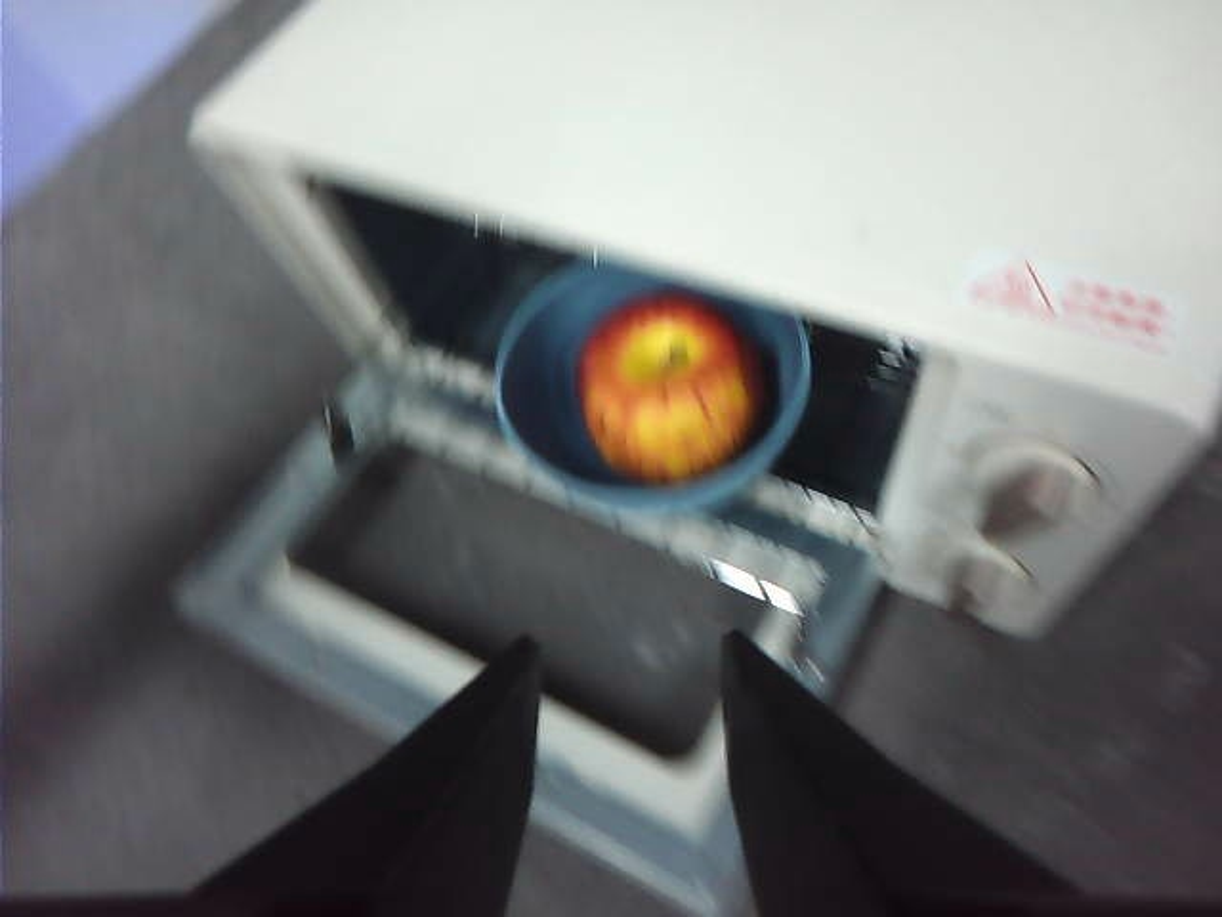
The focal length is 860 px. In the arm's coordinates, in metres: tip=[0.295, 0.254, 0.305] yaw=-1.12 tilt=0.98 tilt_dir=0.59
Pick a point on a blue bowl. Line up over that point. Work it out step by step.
Blue bowl: pixel (548, 329)
Spot straight below the gripper: (760, 906)
Offset right in the image ~ -0.059 m
Offset up in the image ~ 0.190 m
Image right, in the arm's axes = (cos(yaw), sin(yaw)) = (cos(-1.12), sin(-1.12)) = (0.436, -0.900)
Image up, in the arm's axes = (-sin(yaw), cos(yaw)) = (0.900, 0.436)
Move = offset right * image right + offset up * image up = -0.059 * (0.436, -0.900) + 0.190 * (0.900, 0.436) = (0.145, 0.136) m
New position = tip + move = (0.295, 0.254) + (0.145, 0.136) = (0.440, 0.390) m
Length of the move = sqrt(0.145**2 + 0.136**2) = 0.199 m
Already lined up (within 0.02 m)? 0.199 >= 0.02, so no
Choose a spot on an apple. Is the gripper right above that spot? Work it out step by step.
Apple: pixel (669, 373)
Spot straight below the gripper: (760, 906)
Offset right in the image ~ -0.011 m
Offset up in the image ~ 0.155 m
Image right, in the arm's axes = (cos(yaw), sin(yaw)) = (cos(-1.12), sin(-1.12)) = (0.436, -0.900)
Image up, in the arm's axes = (-sin(yaw), cos(yaw)) = (0.900, 0.436)
Move = offset right * image right + offset up * image up = -0.011 * (0.436, -0.900) + 0.155 * (0.900, 0.436) = (0.135, 0.077) m
New position = tip + move = (0.295, 0.254) + (0.135, 0.077) = (0.430, 0.331) m
Length of the move = sqrt(0.135**2 + 0.077**2) = 0.155 m
Lined up (within 0.02 m)? 0.155 >= 0.02, so no
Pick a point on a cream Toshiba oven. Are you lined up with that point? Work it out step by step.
Cream Toshiba oven: pixel (974, 190)
Spot straight below the gripper: (760, 906)
Offset right in the image ~ 0.087 m
Offset up in the image ~ 0.160 m
Image right, in the arm's axes = (cos(yaw), sin(yaw)) = (cos(-1.12), sin(-1.12)) = (0.436, -0.900)
Image up, in the arm's axes = (-sin(yaw), cos(yaw)) = (0.900, 0.436)
Move = offset right * image right + offset up * image up = 0.087 * (0.436, -0.900) + 0.160 * (0.900, 0.436) = (0.182, -0.009) m
New position = tip + move = (0.295, 0.254) + (0.182, -0.009) = (0.477, 0.245) m
Length of the move = sqrt(0.182**2 + (-0.009)**2) = 0.182 m
Lined up (within 0.02 m)? 0.182 >= 0.02, so no
